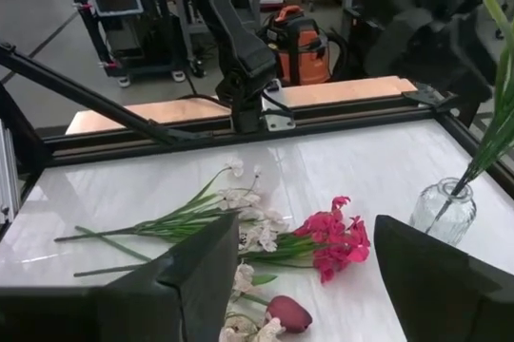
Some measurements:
**Question:** Report the distance the dark maroon tulip lies ahead of the fingertips along the gripper's heading. (Unit: centimetres) Return JSON.
**Answer:** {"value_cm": 14.3}

**Question:** side-to-side offset of the dark maroon tulip from fingertips
(Unit: centimetres) Return JSON. Count right as positive.
**Answer:** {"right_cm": -0.7}

**Question:** Looking through the gripper camera, what's the vertical distance between the gripper's aim line and the dark maroon tulip in centimetres? Return JSON. Count down as positive.
**Answer:** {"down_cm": 18.0}

